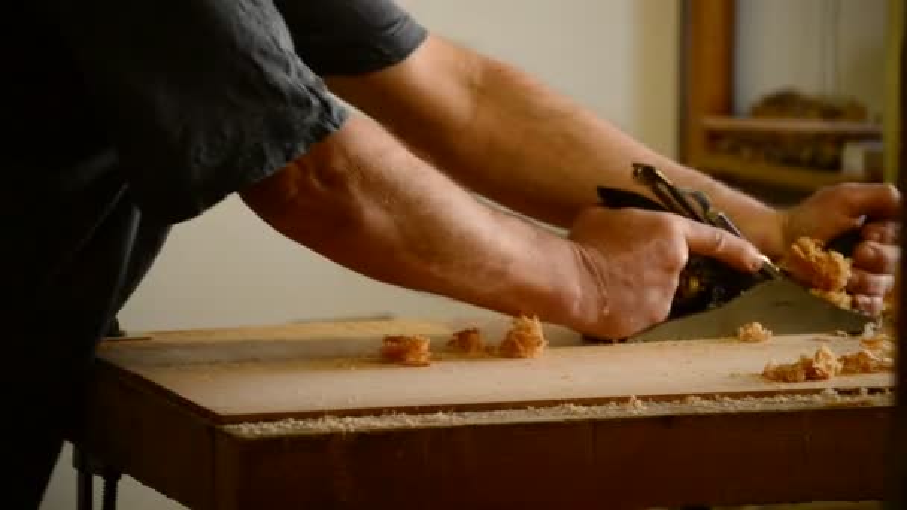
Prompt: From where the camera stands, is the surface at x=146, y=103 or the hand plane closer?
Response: The surface at x=146, y=103, by the look of it.

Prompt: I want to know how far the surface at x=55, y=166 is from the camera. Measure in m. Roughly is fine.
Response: About 1.8 m.

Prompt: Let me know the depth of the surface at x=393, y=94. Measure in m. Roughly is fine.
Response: Depth: 2.3 m.

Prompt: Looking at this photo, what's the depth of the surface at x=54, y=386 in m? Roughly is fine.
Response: Looks like 1.9 m.

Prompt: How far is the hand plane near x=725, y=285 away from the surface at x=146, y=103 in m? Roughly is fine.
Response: Around 0.6 m.

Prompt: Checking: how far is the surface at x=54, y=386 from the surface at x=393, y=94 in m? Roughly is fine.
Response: Around 0.5 m, point to point.

